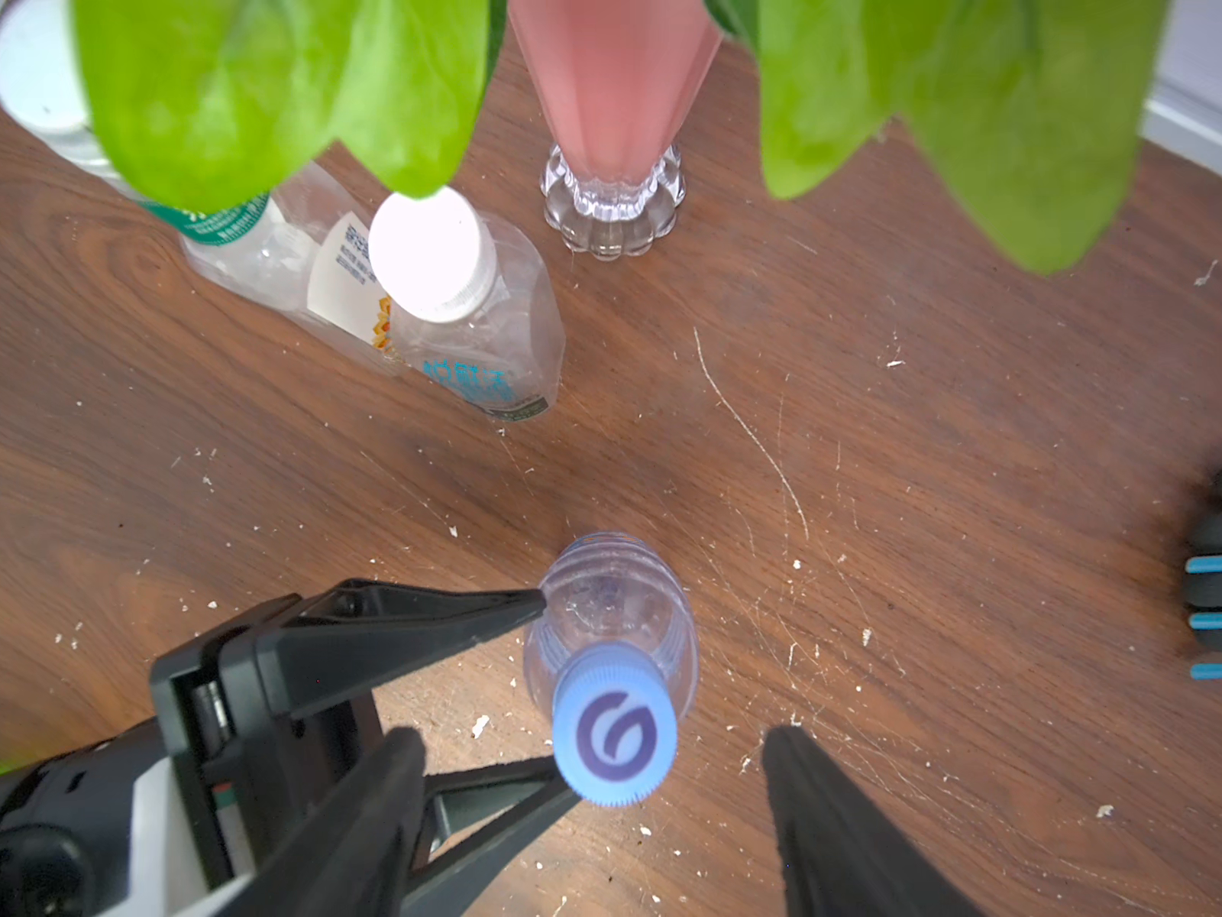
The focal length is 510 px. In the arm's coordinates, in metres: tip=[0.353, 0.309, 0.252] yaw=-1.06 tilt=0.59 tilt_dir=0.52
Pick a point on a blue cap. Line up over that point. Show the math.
Blue cap: pixel (616, 730)
Where the gripper would land: (576, 699)
Error right in the picture ≈ 0.009 m
Error up in the picture ≈ -0.006 m
Picture right, in the arm's axes = (cos(yaw), sin(yaw)) = (cos(-1.06), sin(-1.06)) = (0.489, -0.872)
Picture up, in the arm's axes = (-sin(yaw), cos(yaw)) = (0.872, 0.489)
Move = error right × picture right + error up × picture up = 0.009 × (0.489, -0.872) + (-0.006) × (0.872, 0.489) = (-0.001, -0.011) m
New position = tip + move = (0.353, 0.309) + (-0.001, -0.011) = (0.352, 0.298) m
Distance to move = √((-0.001)² + (-0.011)²) = 0.011 m
Lined up already (within 0.02 m)? 0.011 < 0.02, so yes
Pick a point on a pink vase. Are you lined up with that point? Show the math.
Pink vase: pixel (621, 59)
Where the gripper would land: (576, 699)
Error right in the picture ≈ 0.014 m
Error up in the picture ≈ 0.191 m
Picture right, in the arm's axes = (cos(yaw), sin(yaw)) = (cos(-1.06), sin(-1.06)) = (0.489, -0.872)
Picture up, in the arm's axes = (-sin(yaw), cos(yaw)) = (0.872, 0.489)
Move = error right × picture right + error up × picture up = 0.014 × (0.489, -0.872) + 0.191 × (0.872, 0.489) = (0.173, 0.081) m
New position = tip + move = (0.353, 0.309) + (0.173, 0.081) = (0.526, 0.390) m
Distance to move = √(0.173² + 0.081²) = 0.191 m
Lined up (within 0.02 m)? 0.191 ≥ 0.02, so no
